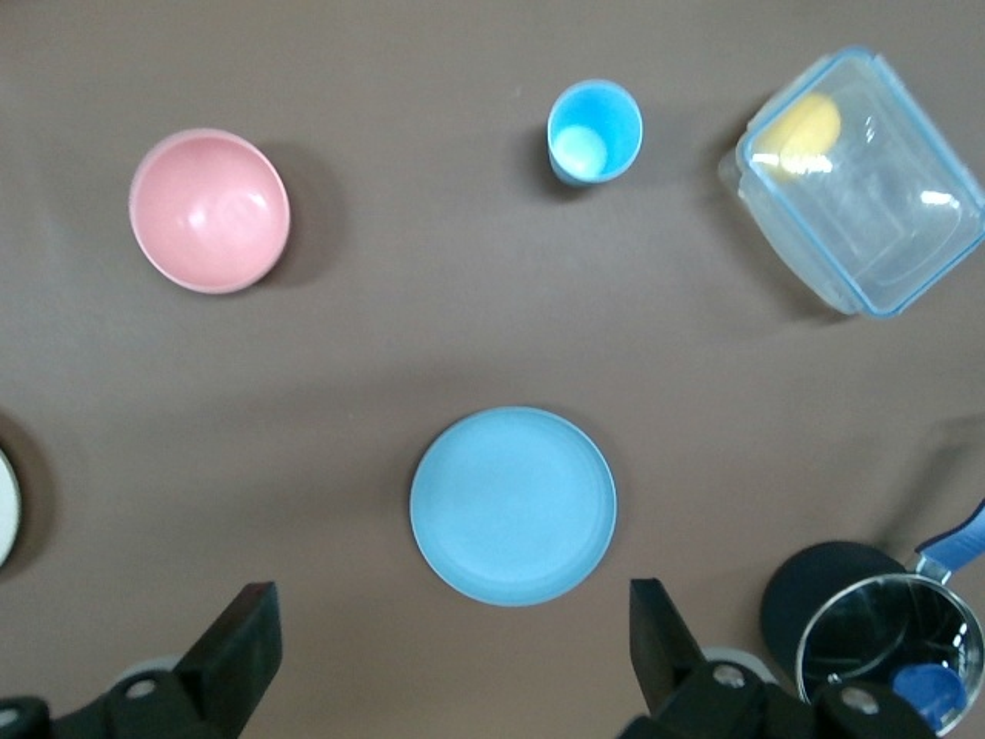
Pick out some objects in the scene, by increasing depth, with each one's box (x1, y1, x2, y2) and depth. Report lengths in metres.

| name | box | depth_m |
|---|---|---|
| blue plastic object | [893, 664, 968, 731] | 0.487 |
| yellow object | [753, 92, 840, 180] | 0.495 |
| clear plastic container | [722, 48, 985, 317] | 0.508 |
| blue cup | [546, 80, 643, 186] | 0.531 |
| pink bowl | [129, 129, 289, 294] | 0.549 |
| black pot | [760, 542, 983, 734] | 0.557 |
| white plate | [0, 451, 20, 567] | 0.573 |
| blue plate | [411, 406, 617, 607] | 0.593 |

